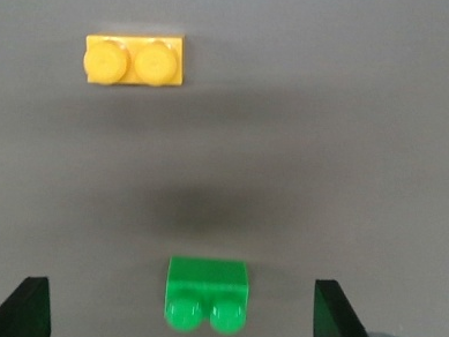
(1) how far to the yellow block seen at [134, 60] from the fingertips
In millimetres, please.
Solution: roughly 165 millimetres
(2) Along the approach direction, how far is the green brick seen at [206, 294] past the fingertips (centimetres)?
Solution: roughly 16.3 centimetres
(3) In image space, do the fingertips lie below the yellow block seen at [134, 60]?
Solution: yes
